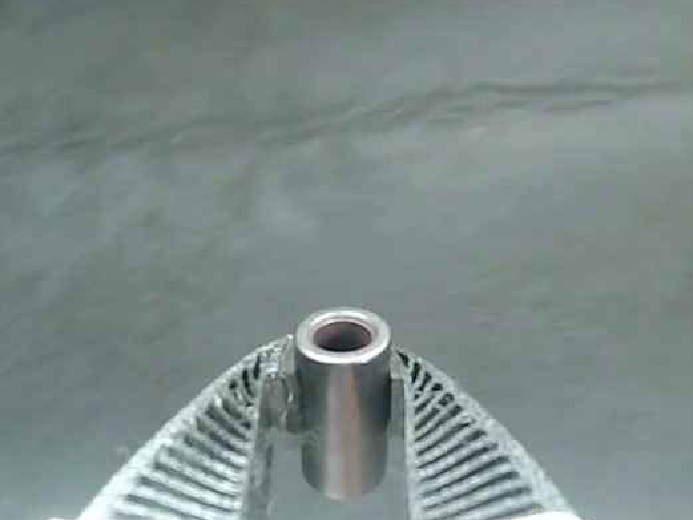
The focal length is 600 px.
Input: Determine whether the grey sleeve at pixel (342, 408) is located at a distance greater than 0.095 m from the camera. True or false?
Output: True.
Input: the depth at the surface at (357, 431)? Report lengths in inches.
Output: That's 4.9 in.
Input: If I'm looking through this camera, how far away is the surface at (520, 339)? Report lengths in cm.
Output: Roughly 22.7 cm from the viewpoint.
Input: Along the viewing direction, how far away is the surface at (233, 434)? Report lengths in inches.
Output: 4.0 in, roughly.
